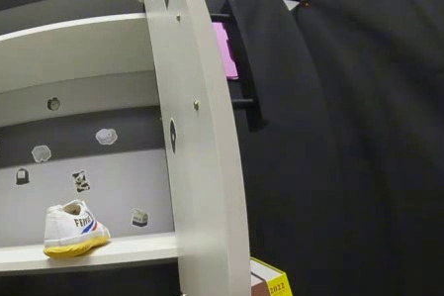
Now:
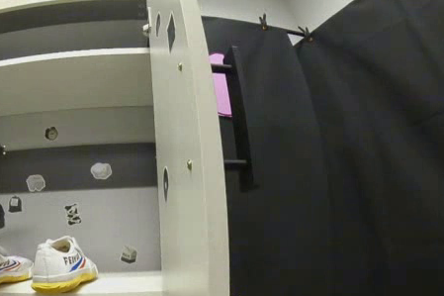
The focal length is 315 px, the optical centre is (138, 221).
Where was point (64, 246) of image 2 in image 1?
[74, 209]
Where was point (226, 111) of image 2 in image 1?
[231, 69]
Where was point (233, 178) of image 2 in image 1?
[240, 140]
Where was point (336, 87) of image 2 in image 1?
[336, 48]
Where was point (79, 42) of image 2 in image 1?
[73, 14]
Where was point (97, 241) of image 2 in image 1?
[107, 206]
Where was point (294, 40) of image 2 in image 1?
[290, 5]
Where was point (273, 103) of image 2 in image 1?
[274, 65]
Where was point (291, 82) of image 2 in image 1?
[291, 44]
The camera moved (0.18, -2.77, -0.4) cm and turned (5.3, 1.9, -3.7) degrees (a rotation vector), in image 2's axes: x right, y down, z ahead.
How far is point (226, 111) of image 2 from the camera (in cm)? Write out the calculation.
Same point in image 1: (231, 69)
Lens distortion: too large to triangulate
Depth: about 94.6 cm
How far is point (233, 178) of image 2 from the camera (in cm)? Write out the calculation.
Same point in image 1: (240, 140)
Lens distortion: too large to triangulate
Depth: about 96.0 cm
